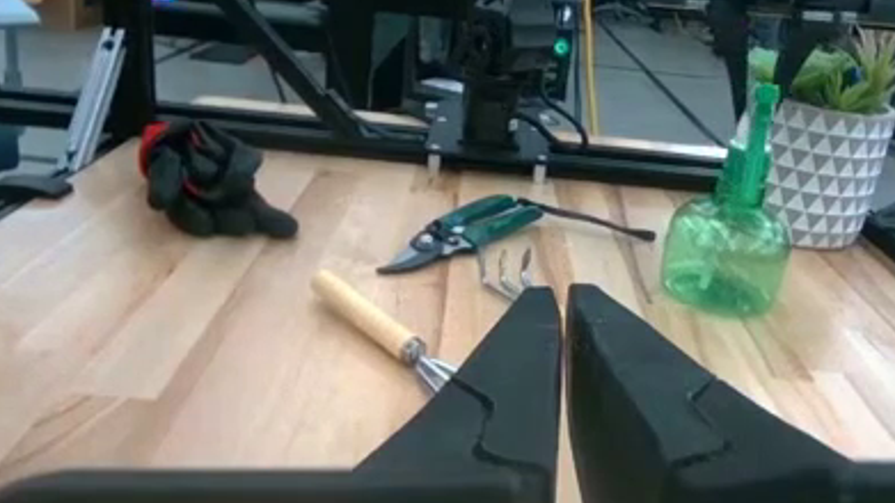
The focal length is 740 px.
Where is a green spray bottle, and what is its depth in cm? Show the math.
Location: (724, 257)
Edge pixels: (715, 312), (760, 86)
Size in pixels = sqrt((760 - 715)^2 + (312 - 86)^2) = 230 px
Physical size ≈ 15.9 cm
Distance from the camera = focal length * physical size / size in pixels = 740 * 15.9 / 230 = 51.2 cm
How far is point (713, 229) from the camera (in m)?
0.505
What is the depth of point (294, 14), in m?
1.222
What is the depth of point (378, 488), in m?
0.034
